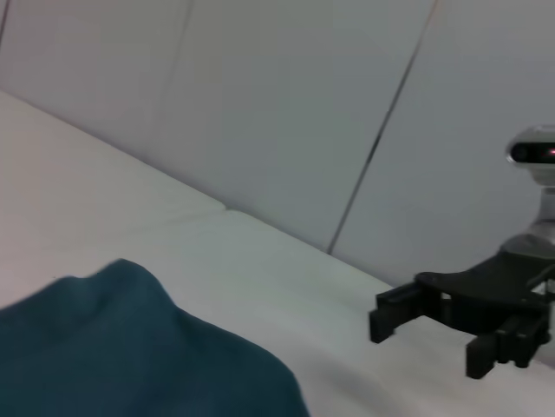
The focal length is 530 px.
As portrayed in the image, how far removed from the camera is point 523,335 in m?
0.320

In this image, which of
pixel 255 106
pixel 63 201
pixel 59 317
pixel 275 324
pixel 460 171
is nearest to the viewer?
pixel 59 317

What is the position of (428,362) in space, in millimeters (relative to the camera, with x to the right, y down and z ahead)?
(181, 174, 615)

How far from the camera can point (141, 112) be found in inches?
38.51

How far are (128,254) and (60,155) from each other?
0.329 m

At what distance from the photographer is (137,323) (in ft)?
1.472

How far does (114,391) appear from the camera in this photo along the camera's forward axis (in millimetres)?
373

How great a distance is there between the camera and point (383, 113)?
807 mm

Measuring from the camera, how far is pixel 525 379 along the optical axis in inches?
26.33

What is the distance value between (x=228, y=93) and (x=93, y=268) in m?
0.462

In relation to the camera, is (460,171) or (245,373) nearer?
(245,373)

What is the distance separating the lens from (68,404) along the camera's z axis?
34.6 cm

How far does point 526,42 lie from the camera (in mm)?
719

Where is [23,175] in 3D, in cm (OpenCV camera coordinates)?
(-32.5, -4.8, 70.1)

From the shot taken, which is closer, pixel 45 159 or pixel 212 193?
pixel 45 159

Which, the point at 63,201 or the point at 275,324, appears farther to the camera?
the point at 63,201

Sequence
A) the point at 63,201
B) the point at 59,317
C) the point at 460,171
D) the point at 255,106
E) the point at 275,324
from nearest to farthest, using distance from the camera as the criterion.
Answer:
the point at 59,317, the point at 275,324, the point at 63,201, the point at 460,171, the point at 255,106

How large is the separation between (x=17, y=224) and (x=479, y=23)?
64.3 centimetres

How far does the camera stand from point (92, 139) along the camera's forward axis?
3.281 feet

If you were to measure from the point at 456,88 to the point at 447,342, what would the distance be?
0.356 m

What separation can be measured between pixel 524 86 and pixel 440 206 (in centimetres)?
19.9

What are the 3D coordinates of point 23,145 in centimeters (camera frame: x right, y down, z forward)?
(-37.9, -10.2, 81.7)

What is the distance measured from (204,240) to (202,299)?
0.172 m
